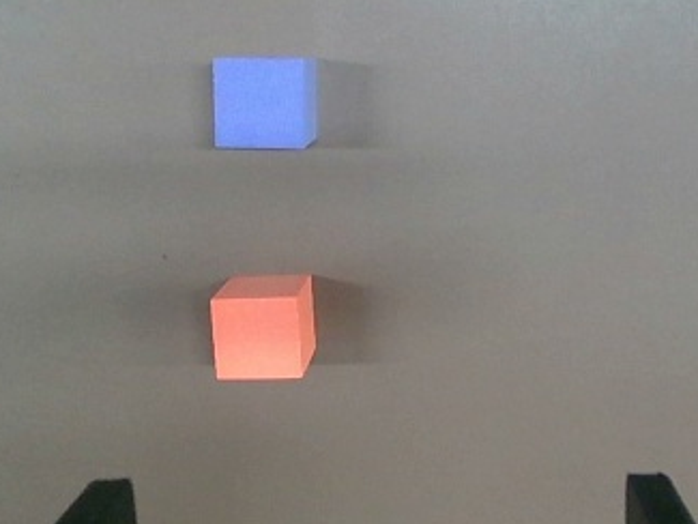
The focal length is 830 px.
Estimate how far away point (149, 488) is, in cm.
67.3
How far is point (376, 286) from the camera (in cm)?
63.8
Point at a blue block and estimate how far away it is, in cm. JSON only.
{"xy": [263, 93], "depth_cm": 54.9}
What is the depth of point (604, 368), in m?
0.647
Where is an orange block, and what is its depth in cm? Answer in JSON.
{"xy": [263, 312], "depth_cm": 58.3}
